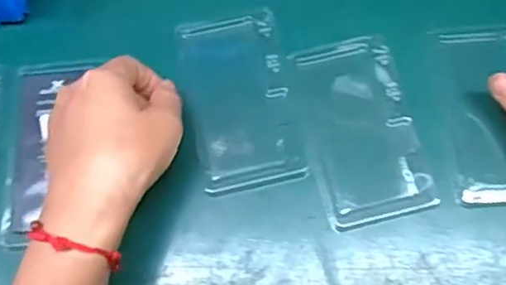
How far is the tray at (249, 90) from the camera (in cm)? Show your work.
Endpoints: (220, 20), (256, 186)
Real size ≈ 12.0 cm
Size in pixels = sqrt((256 - 220)^2 + (186 - 20)^2) = 170 px
Focal length ≈ 620 px
Depth = focal length * real size / size in pixels = 620 * 12.0 / 170 = 43.8 cm
